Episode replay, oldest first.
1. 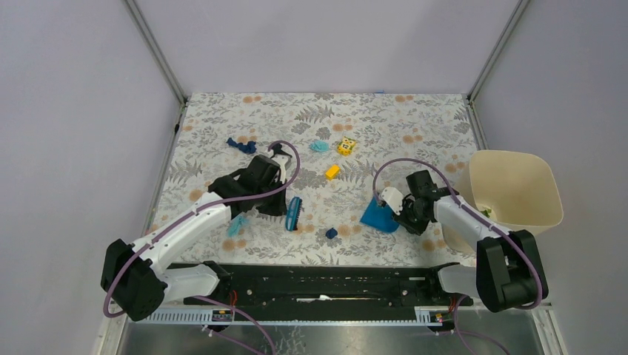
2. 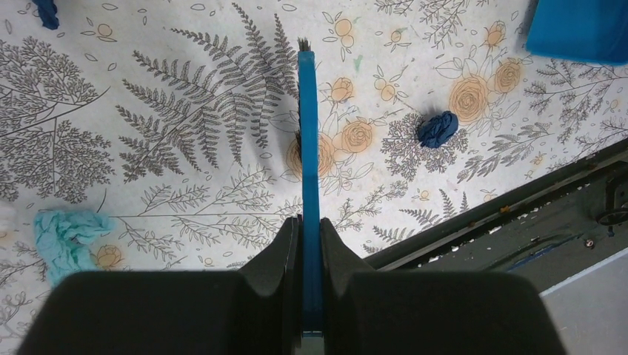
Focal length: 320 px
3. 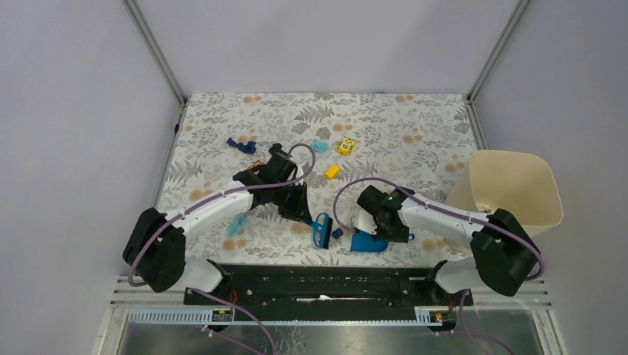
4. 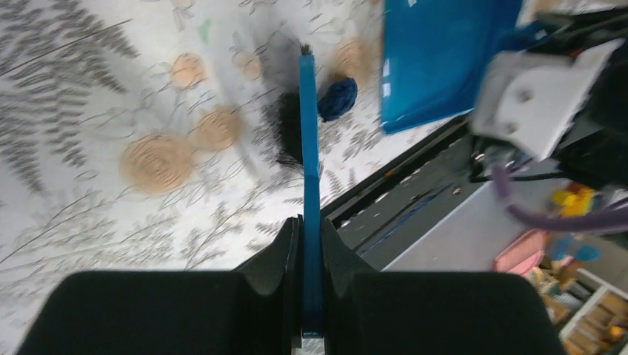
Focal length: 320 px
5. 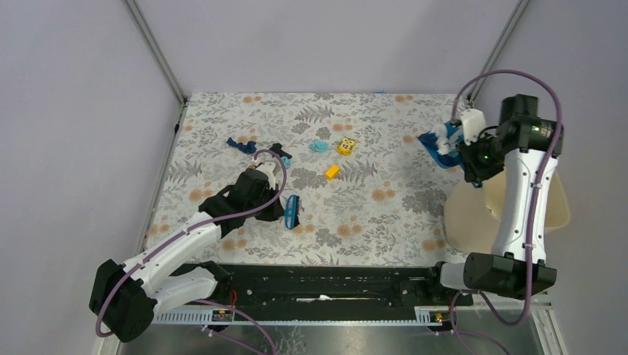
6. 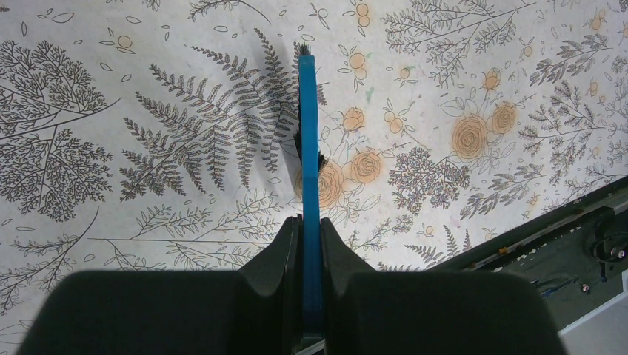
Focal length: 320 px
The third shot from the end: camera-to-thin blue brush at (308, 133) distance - 0.15 m
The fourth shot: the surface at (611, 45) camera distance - 0.17 m
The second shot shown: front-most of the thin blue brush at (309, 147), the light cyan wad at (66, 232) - The thin blue brush
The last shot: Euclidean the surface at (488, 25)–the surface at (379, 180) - 0.17 m
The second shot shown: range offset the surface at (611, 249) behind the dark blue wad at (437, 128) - 0.13 m
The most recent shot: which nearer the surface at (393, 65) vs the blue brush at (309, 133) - The blue brush at (309, 133)
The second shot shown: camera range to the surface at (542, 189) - 0.34 m
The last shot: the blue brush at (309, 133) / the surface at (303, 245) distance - 0.06 m
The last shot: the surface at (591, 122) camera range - 0.33 m
